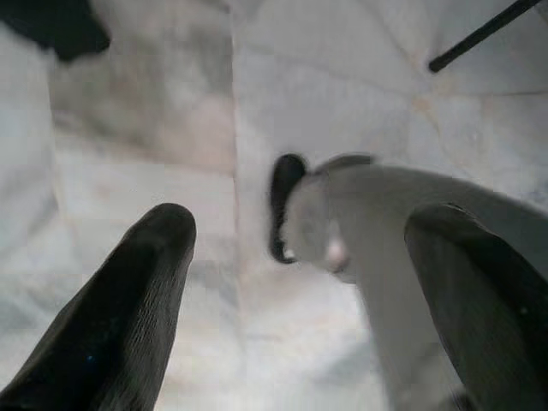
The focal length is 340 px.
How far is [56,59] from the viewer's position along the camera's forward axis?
1.760ft

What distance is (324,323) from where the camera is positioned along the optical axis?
0.62m

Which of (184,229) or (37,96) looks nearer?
(184,229)

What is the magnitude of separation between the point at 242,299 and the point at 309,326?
132 mm

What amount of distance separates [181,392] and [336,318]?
30.5 centimetres

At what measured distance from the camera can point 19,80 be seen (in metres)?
0.54

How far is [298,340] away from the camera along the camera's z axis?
620 mm

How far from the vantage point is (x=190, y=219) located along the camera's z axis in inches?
3.93

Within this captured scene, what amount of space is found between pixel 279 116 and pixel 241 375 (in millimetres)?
458

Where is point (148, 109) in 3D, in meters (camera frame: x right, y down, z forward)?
(-0.208, -0.158, 0.557)

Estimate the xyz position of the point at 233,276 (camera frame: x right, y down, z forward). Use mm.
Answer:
(-75, 120, 591)

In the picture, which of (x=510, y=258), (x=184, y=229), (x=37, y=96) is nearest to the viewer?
(x=510, y=258)

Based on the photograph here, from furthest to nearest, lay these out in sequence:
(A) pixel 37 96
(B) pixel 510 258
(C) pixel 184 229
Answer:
(A) pixel 37 96 → (C) pixel 184 229 → (B) pixel 510 258

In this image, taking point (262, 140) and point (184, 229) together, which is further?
point (262, 140)

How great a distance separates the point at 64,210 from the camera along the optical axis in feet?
1.83

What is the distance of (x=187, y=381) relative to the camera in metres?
0.60

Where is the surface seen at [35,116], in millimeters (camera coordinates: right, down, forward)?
(-385, -144, 542)

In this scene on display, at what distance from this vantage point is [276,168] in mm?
584

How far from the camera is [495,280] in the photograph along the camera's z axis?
0.07 meters

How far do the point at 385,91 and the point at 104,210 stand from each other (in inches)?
20.29

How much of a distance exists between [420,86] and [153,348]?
0.65 meters

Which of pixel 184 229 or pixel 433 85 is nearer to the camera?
pixel 184 229

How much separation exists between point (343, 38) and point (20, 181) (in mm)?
581
